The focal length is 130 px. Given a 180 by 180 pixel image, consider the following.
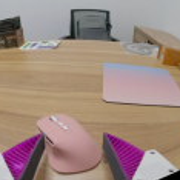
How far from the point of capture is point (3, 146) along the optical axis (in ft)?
0.615

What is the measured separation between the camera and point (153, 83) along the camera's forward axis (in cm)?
37.9

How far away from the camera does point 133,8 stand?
1491 millimetres

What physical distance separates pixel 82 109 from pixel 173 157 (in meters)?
0.217

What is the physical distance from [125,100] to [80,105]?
10.6 cm

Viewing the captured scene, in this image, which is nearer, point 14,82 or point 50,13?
point 14,82

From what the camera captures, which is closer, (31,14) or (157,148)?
(157,148)

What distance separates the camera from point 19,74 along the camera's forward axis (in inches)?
15.28

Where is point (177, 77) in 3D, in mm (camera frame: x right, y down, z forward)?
(338, -40, 428)

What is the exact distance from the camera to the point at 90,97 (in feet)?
1.046

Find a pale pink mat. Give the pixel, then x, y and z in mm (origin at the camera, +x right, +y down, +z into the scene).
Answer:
[143,83], at (160, -16, 375)

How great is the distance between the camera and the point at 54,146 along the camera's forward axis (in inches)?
6.73

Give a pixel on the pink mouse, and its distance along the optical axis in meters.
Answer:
[65, 142], 0.176 meters

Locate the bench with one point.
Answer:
(6, 96)

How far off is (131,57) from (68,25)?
4.613 feet

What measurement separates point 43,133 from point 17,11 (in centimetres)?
199.6

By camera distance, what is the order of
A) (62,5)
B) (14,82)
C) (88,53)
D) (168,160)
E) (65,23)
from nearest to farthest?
(168,160)
(14,82)
(88,53)
(62,5)
(65,23)

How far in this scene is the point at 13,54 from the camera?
534 mm

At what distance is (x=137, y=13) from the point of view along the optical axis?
1522 millimetres

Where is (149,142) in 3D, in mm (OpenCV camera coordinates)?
(115, 98, 221)

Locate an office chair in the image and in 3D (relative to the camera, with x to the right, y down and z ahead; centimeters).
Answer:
[88,23], at (0.1, -63.6, 119.4)
